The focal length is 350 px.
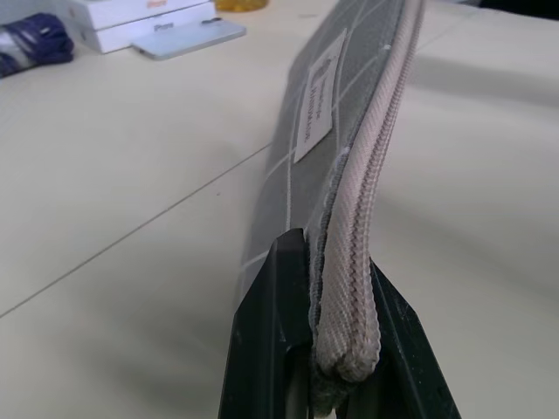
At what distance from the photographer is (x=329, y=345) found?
5.7 cm

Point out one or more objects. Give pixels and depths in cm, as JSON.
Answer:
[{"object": "beige zipper", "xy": [367, 191], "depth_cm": 7.0}, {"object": "pouch", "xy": [300, 166], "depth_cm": 12.8}]

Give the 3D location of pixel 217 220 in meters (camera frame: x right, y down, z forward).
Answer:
(-0.038, 0.006, 0.212)

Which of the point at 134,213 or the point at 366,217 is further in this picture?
the point at 134,213

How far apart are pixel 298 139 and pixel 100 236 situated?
5.53 inches

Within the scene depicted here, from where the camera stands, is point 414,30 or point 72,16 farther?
point 72,16

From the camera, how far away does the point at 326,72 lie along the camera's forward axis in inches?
5.48

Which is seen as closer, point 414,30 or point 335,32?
point 414,30

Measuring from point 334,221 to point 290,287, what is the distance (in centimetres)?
1.5

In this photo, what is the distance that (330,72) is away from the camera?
0.446 ft

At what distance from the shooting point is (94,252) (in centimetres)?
19.6

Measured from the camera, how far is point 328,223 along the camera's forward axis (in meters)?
0.069

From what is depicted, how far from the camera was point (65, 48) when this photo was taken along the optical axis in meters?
0.414

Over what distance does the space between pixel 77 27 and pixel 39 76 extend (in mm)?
106

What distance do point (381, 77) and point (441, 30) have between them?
0.494 meters

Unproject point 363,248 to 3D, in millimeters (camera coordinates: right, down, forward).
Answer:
(16, 7, 65)

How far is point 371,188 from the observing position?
0.232ft

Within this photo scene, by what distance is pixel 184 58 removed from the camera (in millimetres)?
426
